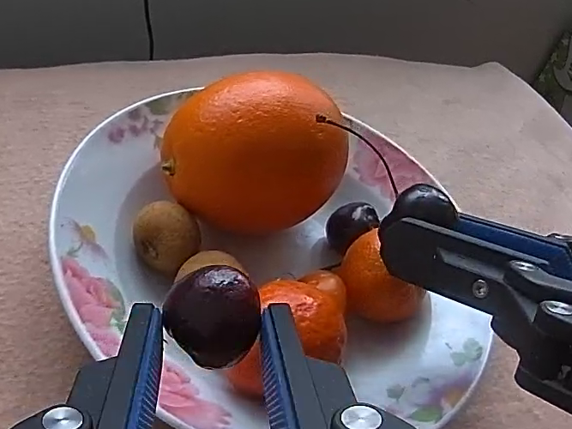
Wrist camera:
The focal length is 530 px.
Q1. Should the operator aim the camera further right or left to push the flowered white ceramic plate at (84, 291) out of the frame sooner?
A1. Right

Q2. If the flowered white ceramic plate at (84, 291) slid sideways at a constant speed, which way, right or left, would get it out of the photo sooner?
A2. Left

